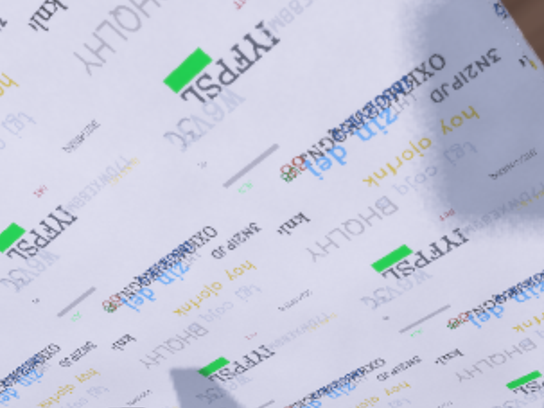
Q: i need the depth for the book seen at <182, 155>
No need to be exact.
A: 4 inches.
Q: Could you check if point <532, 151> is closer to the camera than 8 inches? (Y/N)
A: Y.
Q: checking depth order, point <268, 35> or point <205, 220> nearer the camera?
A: Point <268, 35>.
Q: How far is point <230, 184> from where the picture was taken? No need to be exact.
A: 4 inches.
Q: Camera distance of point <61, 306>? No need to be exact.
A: 5 inches.
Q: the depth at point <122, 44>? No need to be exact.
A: 4 inches.
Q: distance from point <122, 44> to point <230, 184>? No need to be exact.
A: 1 inch.
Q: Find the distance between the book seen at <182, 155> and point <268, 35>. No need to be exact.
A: 1 inch.
